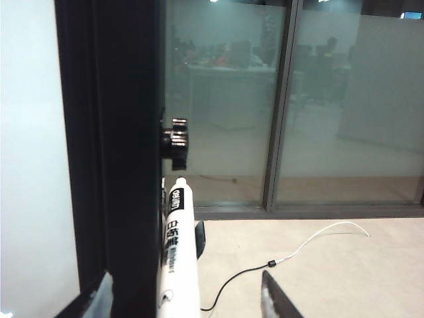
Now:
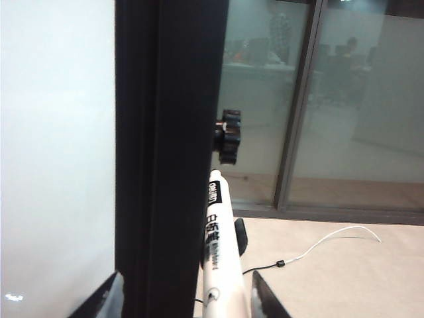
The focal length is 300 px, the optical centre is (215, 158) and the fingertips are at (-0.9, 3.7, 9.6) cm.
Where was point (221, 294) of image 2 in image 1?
[174, 295]
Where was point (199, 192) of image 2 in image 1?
[150, 198]
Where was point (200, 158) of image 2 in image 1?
[148, 166]
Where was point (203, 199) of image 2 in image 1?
[154, 204]
